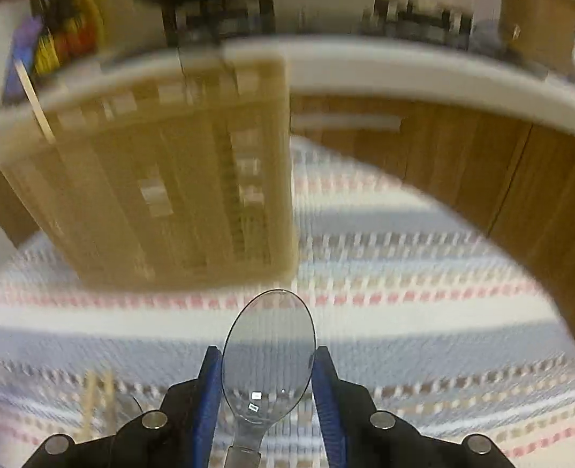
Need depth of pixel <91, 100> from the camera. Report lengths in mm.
197 millimetres
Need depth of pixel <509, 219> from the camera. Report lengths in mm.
516 millimetres
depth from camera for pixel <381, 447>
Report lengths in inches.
2.5 inches
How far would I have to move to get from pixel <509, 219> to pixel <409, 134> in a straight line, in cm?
28.5 centimetres
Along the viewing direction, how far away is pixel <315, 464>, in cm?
15.0 centimetres
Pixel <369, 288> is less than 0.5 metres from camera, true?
yes
